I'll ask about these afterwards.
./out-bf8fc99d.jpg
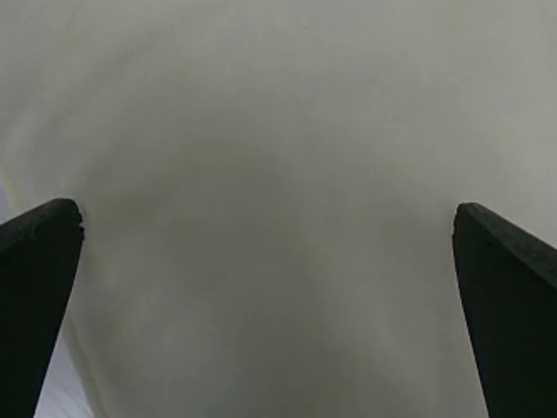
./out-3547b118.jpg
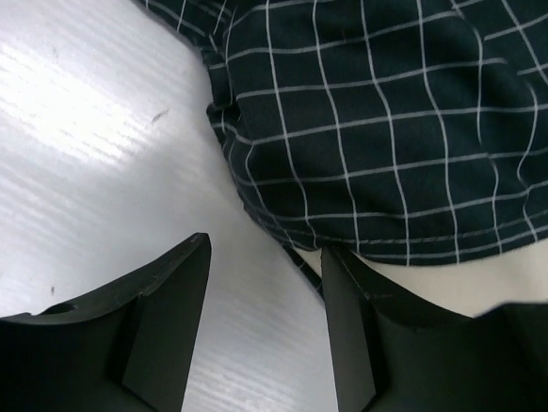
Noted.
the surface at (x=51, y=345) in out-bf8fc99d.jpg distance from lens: 131 mm.
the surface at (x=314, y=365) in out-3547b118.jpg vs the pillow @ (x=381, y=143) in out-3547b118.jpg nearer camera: The pillow @ (x=381, y=143) in out-3547b118.jpg.
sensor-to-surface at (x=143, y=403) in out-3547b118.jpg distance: 81 mm.
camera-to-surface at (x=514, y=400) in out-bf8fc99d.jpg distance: 108 mm.
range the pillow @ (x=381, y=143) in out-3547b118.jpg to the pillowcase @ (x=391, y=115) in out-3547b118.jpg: 11 mm.
